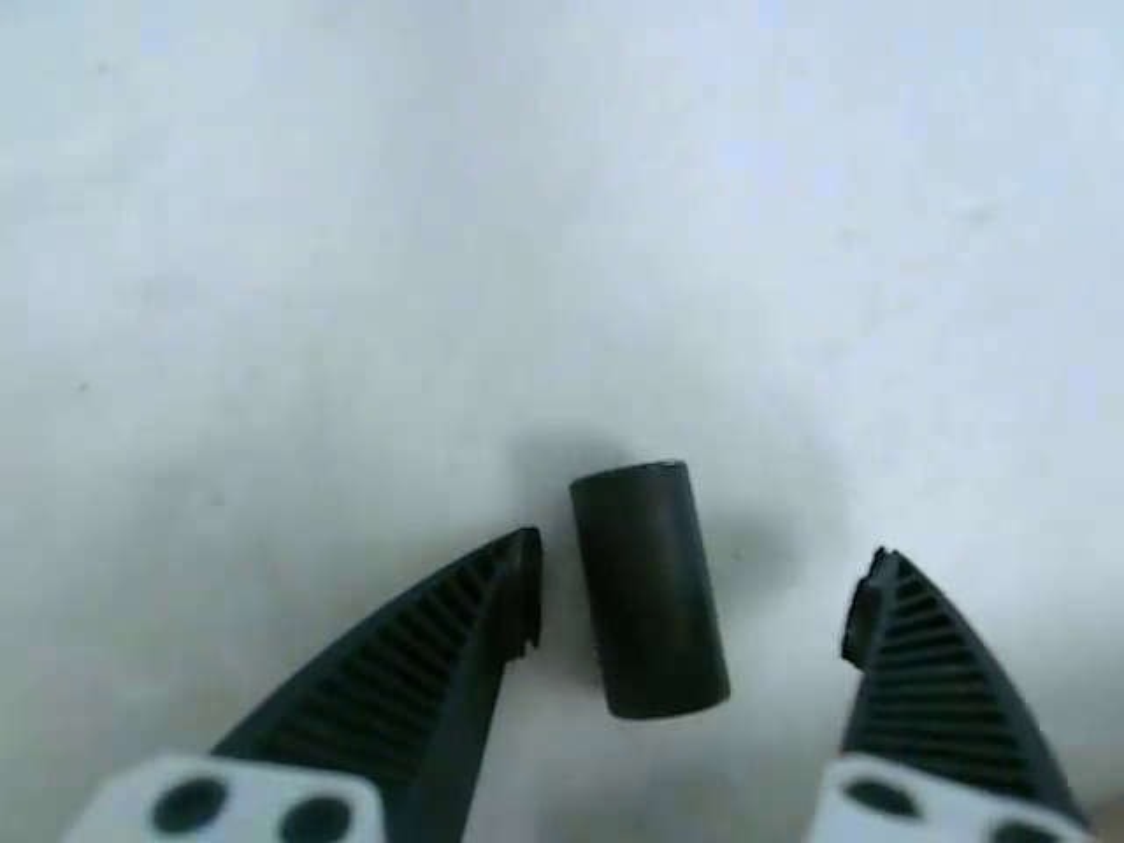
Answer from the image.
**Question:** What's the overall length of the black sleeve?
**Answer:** 4.2 centimetres

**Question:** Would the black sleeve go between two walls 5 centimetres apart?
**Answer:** yep

